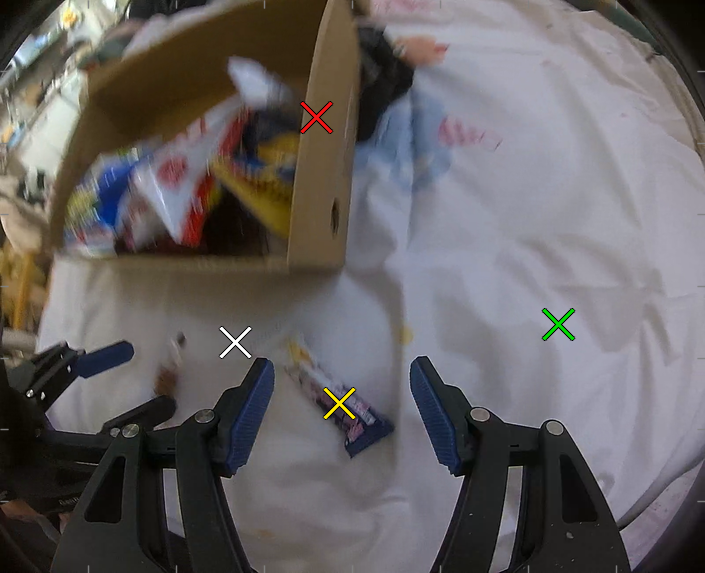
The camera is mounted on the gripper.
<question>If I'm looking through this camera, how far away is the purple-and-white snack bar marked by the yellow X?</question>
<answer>About 132 millimetres.</answer>
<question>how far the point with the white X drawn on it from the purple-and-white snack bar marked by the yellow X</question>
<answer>About 87 millimetres.</answer>
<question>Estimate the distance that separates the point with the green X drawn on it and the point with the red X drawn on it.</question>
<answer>About 172 millimetres.</answer>
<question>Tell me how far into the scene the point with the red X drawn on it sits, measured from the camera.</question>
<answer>About 95 millimetres.</answer>
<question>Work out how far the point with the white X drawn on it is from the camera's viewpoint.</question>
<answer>About 176 millimetres.</answer>
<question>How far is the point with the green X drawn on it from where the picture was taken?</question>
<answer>About 125 millimetres.</answer>
